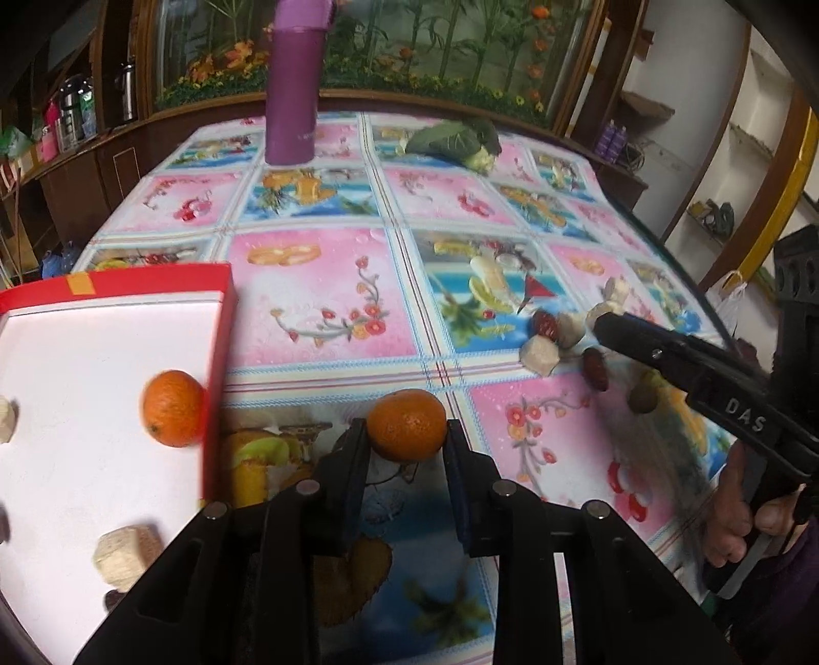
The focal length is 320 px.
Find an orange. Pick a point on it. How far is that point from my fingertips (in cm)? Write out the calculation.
Where the fingertips would meet: at (405, 428), depth ≈ 13.1 cm
Orange: at (408, 421), depth ≈ 10.5 cm
Forward = object depth - fingertip depth = 10.5 - 13.1 = -2.6 cm
Right of the fingertips ≈ 0.1 cm
Down from the fingertips ≈ -0.9 cm
Total distance = √(forward² + right² + down²) = √((-2.6)² + 0.1² + (-0.9)²) = 2.8 cm
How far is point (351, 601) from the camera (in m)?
0.090
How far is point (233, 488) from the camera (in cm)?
10.8
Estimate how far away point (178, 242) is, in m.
0.193
